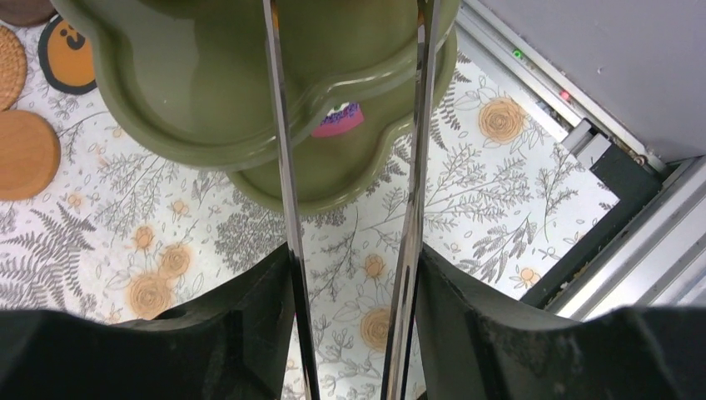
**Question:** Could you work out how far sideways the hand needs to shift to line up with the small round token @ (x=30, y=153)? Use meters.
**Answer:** left by 0.319 m

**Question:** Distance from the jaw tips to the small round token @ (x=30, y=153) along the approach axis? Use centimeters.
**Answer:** about 18.0 cm

